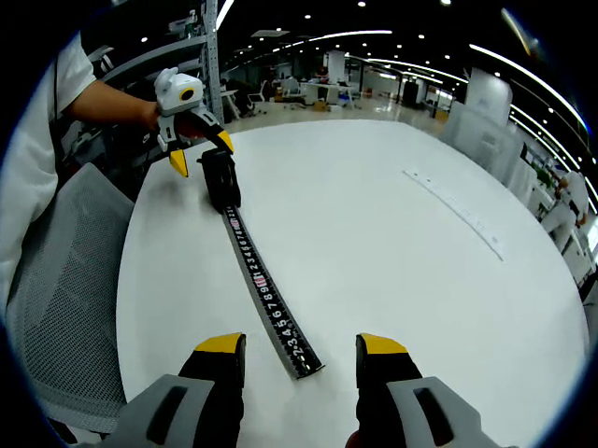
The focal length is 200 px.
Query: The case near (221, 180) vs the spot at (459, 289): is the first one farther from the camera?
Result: yes
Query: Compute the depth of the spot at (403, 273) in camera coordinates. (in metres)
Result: 0.213 metres
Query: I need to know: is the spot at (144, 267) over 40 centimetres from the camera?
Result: no
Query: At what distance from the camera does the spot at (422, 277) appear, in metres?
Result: 0.208 metres
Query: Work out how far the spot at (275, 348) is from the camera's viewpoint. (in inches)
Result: 6.3 inches
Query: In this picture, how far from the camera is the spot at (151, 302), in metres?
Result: 0.178 metres
